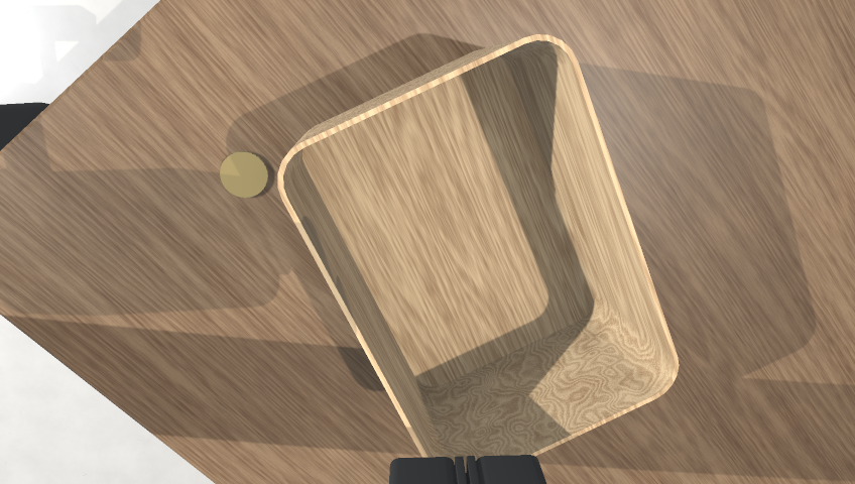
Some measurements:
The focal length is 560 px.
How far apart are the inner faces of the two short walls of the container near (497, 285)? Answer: around 0.145 m
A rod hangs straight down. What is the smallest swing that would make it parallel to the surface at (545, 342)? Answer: around 1 deg
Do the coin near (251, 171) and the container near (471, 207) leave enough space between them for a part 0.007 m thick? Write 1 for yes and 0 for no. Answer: 1
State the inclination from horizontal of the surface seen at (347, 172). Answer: around 0 deg
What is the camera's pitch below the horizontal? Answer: around 73 deg
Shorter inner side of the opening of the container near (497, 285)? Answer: around 0.103 m
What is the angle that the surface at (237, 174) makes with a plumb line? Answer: around 90 deg
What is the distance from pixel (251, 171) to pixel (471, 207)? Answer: around 0.103 m
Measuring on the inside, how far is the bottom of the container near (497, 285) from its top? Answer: around 0.075 m
